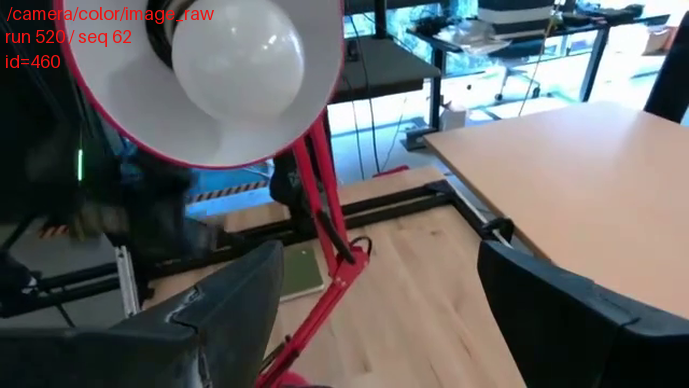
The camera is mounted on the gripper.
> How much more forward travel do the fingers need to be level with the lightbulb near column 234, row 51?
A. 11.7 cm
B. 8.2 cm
B
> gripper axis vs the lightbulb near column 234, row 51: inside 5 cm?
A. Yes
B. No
B
